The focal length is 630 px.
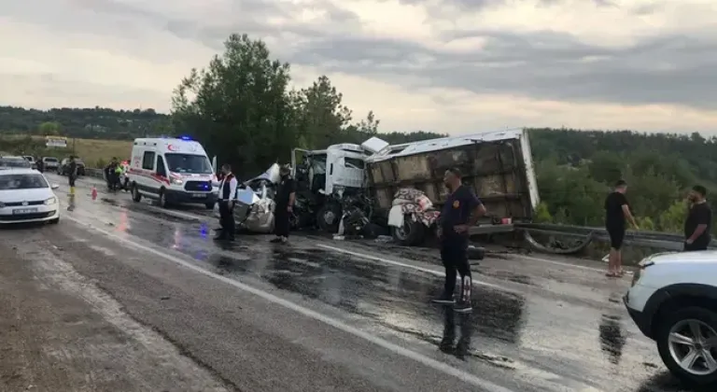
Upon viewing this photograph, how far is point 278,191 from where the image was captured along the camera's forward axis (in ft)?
46.7

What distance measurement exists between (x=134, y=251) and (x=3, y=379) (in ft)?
22.7

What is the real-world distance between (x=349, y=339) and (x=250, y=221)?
993 centimetres

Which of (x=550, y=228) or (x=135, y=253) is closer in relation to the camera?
(x=135, y=253)

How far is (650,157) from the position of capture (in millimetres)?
43938

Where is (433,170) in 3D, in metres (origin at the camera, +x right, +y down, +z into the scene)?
(1.85, -0.63, 15.59)

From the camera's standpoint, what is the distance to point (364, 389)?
15.9 ft

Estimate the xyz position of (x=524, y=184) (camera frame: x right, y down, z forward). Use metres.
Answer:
(3.85, -0.27, 14.72)

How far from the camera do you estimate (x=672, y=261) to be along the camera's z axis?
5.48 m

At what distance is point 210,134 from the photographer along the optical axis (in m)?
35.7

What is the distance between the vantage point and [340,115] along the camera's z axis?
4003 cm

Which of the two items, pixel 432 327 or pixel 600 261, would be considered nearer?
pixel 432 327

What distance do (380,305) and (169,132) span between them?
4276 cm

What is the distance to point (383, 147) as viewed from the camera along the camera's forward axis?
1778cm

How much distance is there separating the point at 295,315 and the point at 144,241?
7.08 m

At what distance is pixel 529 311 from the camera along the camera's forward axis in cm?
799

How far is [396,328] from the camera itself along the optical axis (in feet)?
22.2

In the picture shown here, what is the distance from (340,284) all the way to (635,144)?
4335 centimetres

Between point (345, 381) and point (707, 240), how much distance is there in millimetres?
6879

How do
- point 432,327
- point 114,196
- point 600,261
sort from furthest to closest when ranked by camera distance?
1. point 114,196
2. point 600,261
3. point 432,327

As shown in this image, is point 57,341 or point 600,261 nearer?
point 57,341

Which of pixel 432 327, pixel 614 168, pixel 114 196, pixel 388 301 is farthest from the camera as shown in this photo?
pixel 614 168

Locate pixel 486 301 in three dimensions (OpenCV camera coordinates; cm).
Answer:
(172, 140, 846)
